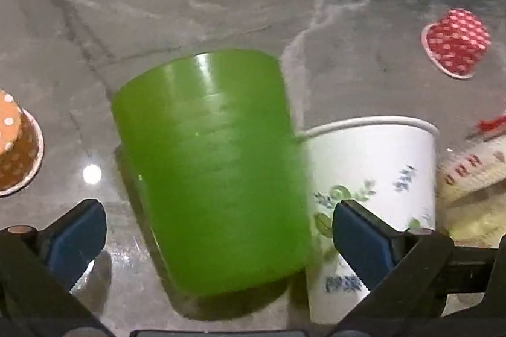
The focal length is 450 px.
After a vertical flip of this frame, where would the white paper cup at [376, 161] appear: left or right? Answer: right
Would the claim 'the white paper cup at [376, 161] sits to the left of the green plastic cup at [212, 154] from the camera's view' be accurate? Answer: no
